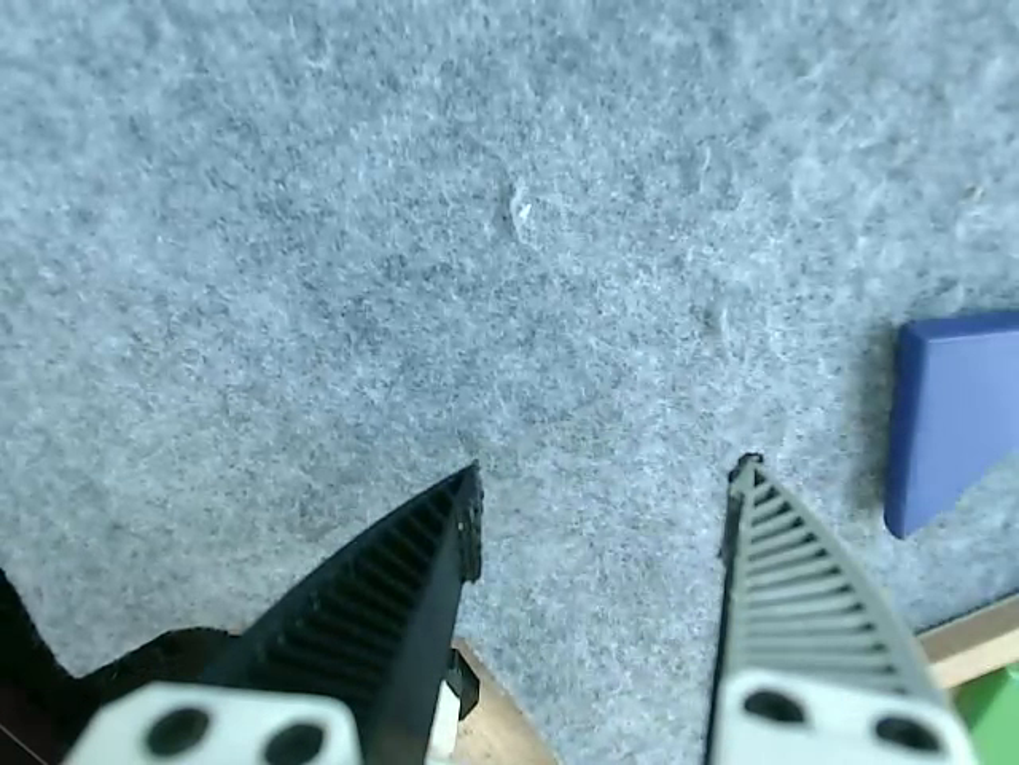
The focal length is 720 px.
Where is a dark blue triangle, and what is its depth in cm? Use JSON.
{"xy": [956, 415], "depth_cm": 13.9}
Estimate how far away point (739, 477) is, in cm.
11.7
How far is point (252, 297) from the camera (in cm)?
14.3
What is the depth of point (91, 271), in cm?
14.1
